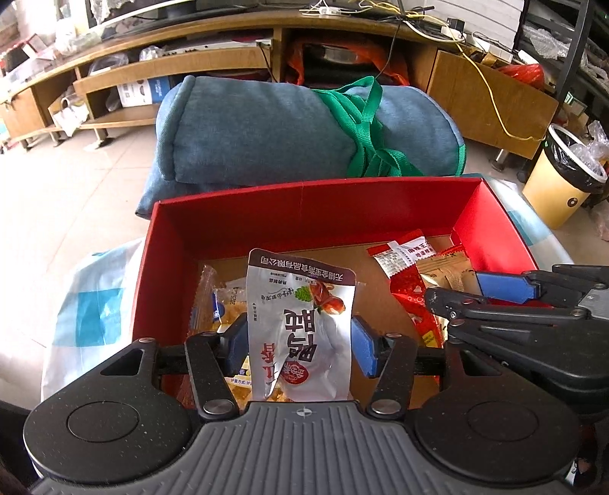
How far away does the surface at (484, 65) sit from the point where this was shot (centimetres)? Digits only.
Answer: 49.5
Which one is farther, camera-wise: the surface at (152, 103) or the surface at (440, 304)?
Answer: surface at (152, 103)
Order the surface at (137, 74) and the surface at (434, 37) by distance to the camera: which is closest?
Answer: surface at (434, 37)
Is the surface at (502, 286) nearer the camera than the surface at (432, 120), or is it the reverse?
Answer: surface at (502, 286)
